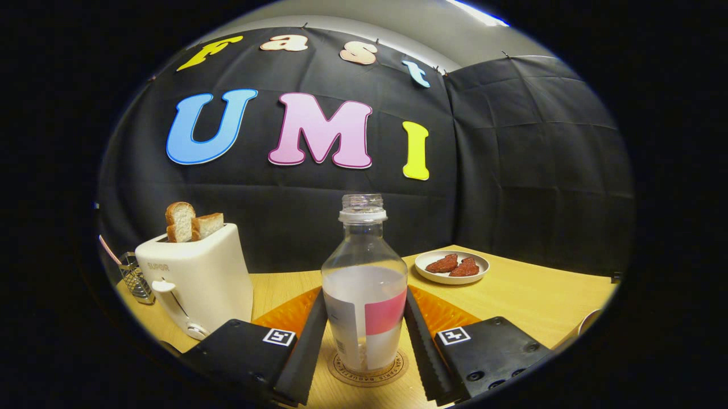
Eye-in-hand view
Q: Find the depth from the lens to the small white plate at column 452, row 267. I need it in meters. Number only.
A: 0.441
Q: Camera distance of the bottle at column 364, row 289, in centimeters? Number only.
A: 10.1
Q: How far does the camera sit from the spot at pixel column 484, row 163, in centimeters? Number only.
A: 87.8
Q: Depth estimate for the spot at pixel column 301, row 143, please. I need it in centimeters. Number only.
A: 48.4
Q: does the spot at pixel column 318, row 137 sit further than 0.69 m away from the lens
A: No
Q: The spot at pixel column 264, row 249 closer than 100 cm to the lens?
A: Yes
